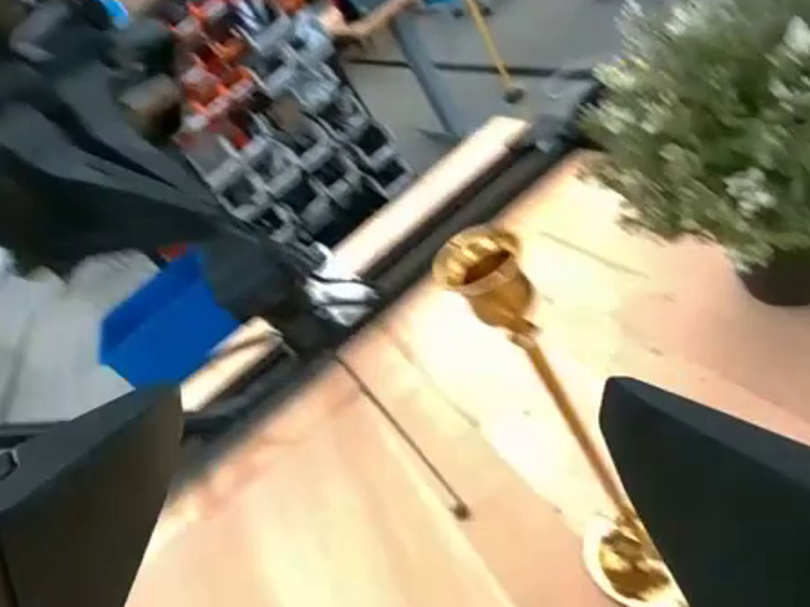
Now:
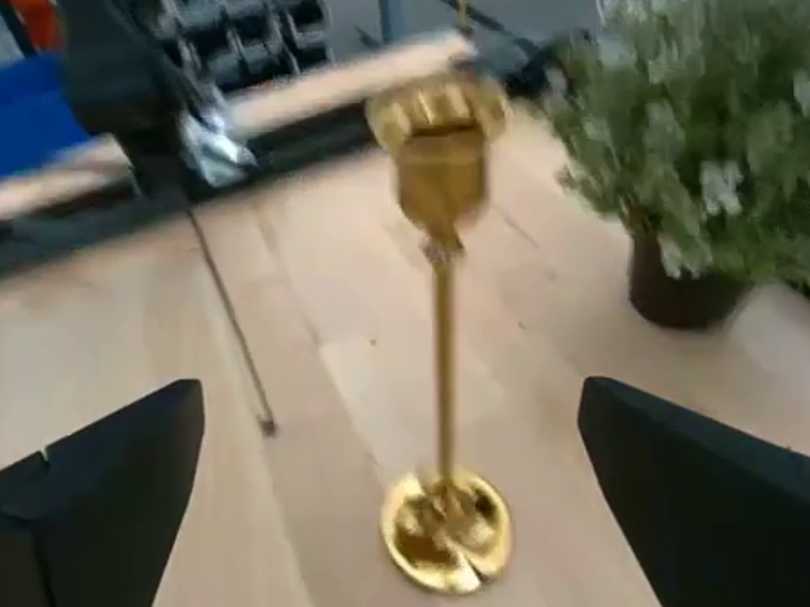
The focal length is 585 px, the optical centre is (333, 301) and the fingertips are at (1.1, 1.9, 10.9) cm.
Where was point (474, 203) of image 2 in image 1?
[529, 298]
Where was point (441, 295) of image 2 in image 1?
[539, 366]
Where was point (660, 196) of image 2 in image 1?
[704, 212]
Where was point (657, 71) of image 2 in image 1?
[651, 126]
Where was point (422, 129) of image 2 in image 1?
[471, 266]
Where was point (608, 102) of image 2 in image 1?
[630, 153]
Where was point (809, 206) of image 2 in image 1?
out of view
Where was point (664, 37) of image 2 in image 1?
[643, 101]
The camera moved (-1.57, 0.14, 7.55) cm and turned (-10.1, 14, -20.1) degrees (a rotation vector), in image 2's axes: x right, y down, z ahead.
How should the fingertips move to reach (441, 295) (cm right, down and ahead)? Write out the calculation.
Match in image 1: (539, 366)
Lens distortion: small
With the camera's turn undone = (539, 366) rotated by (10.1, -14, 20.1) degrees = (374, 302)
Shift in x = 374 - 441 = -67 px
Pixels from centre = 374 - 333 = 41 px
Depth = (focal length × move right - pixels from centre × move ahead) / shift = (585 × (-1.57) - 41 × 7.55) / (-67) = (-918.45 - 309.55) / (-67) = -1228 / (-67) = 18.3 cm
Right of the camera = (x - centre x) × depth / focal length = (441 - 333) × 18.3 / 585 = 3.4 cm
Down from the camera = (y - centre y) × depth / focal length = (295 - 301) × 18.3 / 585 = -0.2 cm
From the fingertips = (right, down, depth) - fingertips = (3.4, -0.2, 18.3) - (1.1, 1.9, 10.9) = (2.3, -2.1, 7.4) cm
Would the fingertips close on that exact spot? no
